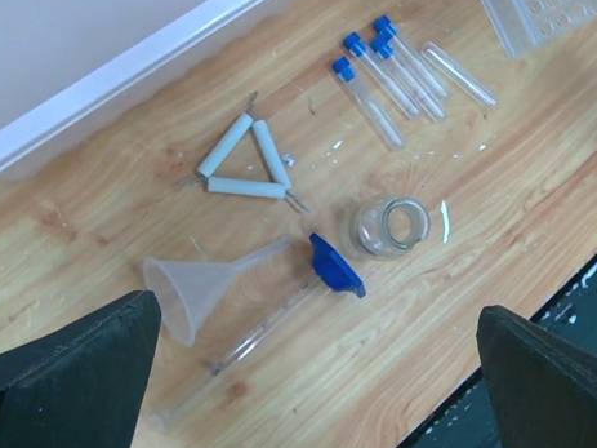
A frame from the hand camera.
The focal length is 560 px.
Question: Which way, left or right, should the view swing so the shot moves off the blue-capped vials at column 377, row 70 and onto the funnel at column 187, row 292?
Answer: left

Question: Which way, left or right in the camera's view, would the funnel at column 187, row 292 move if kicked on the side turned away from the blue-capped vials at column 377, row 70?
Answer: right

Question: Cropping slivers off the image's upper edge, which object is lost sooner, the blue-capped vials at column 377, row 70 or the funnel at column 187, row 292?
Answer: the blue-capped vials

